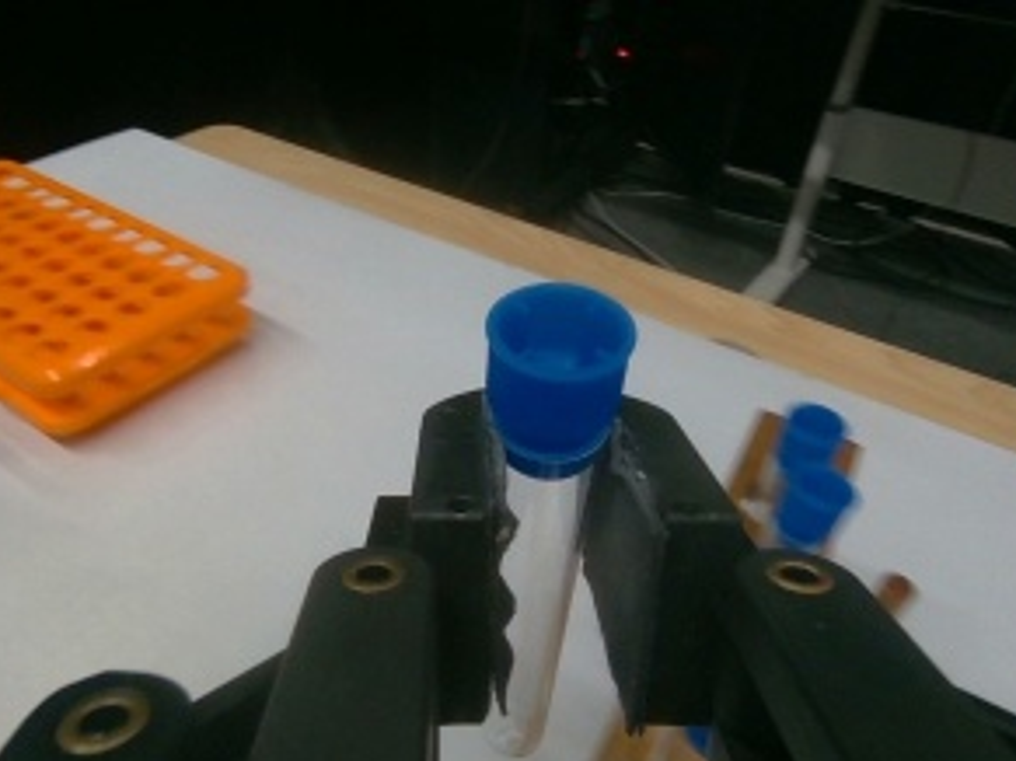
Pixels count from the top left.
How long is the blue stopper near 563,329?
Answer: Maybe 0.022 m.
